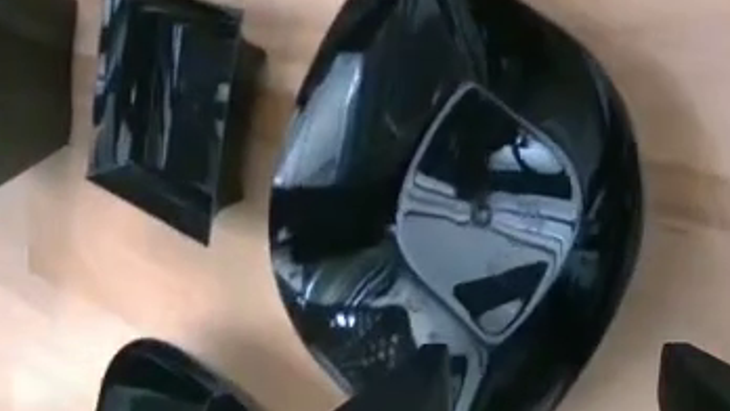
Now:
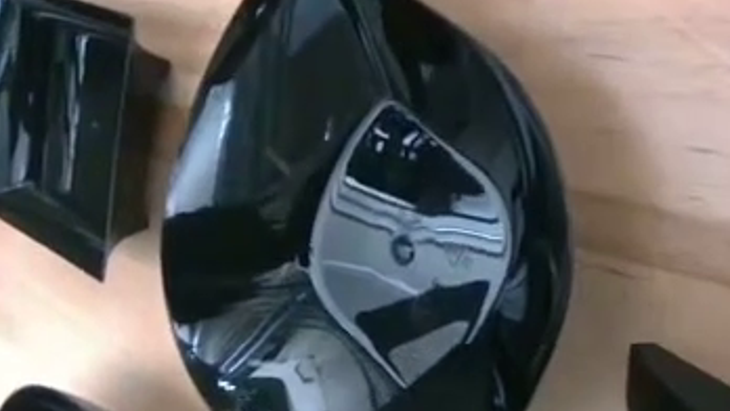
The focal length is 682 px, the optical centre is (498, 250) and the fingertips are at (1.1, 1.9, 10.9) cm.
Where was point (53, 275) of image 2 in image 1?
[157, 243]
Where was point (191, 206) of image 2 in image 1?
[297, 180]
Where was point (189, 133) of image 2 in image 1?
[295, 116]
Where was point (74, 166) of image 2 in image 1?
[169, 147]
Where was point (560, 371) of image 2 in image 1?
[625, 321]
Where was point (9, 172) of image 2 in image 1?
[114, 152]
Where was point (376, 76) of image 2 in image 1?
[465, 67]
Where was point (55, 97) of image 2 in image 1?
[158, 84]
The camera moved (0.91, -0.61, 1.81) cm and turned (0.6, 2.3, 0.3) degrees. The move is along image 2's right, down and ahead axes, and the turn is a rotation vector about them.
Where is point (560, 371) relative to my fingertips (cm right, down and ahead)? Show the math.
Same point in image 1: (625, 321)
Lens distortion: small
Corrected for the turn = (625, 321) rotated by (-0.6, -2.3, -0.3) degrees = (597, 327)
Disparity in y = 327 - 371 = -44 px
Pixels from centre = 327 - 250 = 77 px
Depth = (focal length * move down - pixels from centre * move ahead) / disparity = (682 * (-0.61) - 77 * 1.81) / (-44) = (-416.02 - 139.37) / (-44) = -555.39 / (-44) = 12.6 cm
Right of the camera = (x - centre x) * depth / focal length = (560 - 498) * 12.6 / 682 = 1.1 cm
Down from the camera = (y - centre y) * depth / focal length = (371 - 250) * 12.6 / 682 = 2.2 cm
From the fingertips = (right, down, depth) - fingertips = (1.1, 2.2, 12.6) - (1.1, 1.9, 10.9) = (0.0, 0.3, 1.7) cm
Would closing now pinch that exact spot? maybe
